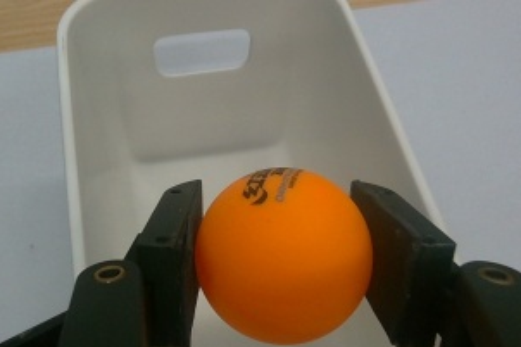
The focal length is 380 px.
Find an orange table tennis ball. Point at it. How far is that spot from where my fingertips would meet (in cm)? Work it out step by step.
Where the fingertips would meet: at (271, 214), depth ~ 11.2 cm
Orange table tennis ball: at (285, 247), depth ~ 7.7 cm
Forward = object depth - fingertip depth = 7.7 - 11.2 = -3.5 cm
Right of the fingertips ~ 0.0 cm
Down from the fingertips ~ 0.6 cm
Straight-line distance = sqrt(forward**2 + right**2 + down**2) = sqrt((-3.5)**2 + 0.0**2 + 0.6**2) = 3.6 cm
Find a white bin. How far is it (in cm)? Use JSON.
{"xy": [218, 88], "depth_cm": 17.8}
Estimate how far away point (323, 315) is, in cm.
8.0
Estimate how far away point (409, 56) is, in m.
0.257
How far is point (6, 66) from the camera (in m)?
0.234
